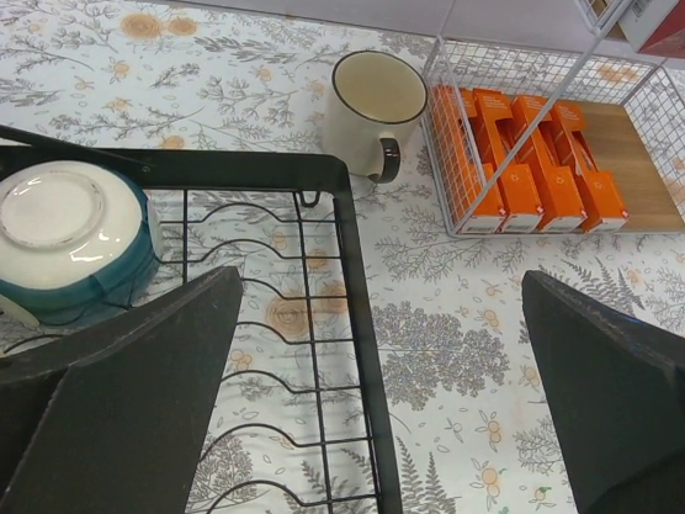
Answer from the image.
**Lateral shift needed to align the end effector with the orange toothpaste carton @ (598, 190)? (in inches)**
right by 8.6 in

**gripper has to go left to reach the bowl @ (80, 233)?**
yes

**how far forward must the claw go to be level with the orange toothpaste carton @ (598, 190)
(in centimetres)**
~26.1 cm

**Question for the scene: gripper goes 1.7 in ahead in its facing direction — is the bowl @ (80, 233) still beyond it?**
yes

